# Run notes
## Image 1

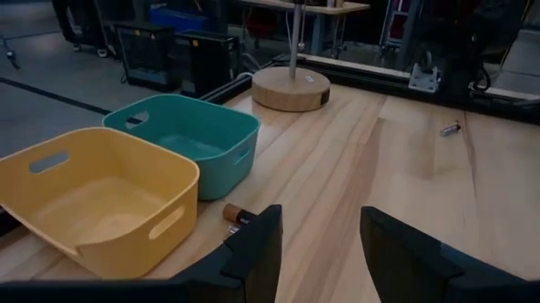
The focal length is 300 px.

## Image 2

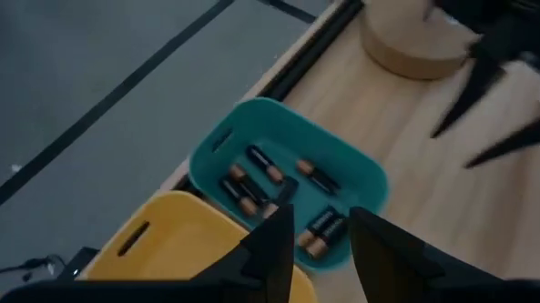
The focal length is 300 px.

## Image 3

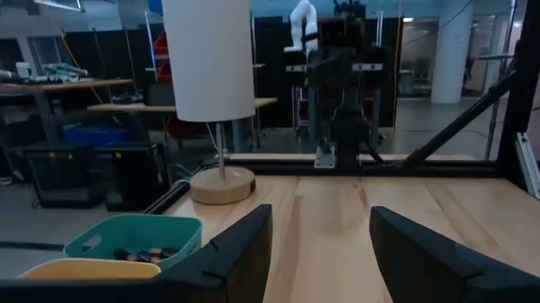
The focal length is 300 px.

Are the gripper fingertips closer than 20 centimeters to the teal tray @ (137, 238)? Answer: No.
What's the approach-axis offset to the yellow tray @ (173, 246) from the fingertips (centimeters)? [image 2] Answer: Roughly 12.7 centimeters.
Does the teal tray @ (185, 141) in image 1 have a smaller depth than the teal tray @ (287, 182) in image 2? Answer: No.
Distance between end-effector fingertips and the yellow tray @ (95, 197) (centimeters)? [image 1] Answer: Roughly 27.8 centimeters.
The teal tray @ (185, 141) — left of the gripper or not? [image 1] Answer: Yes.
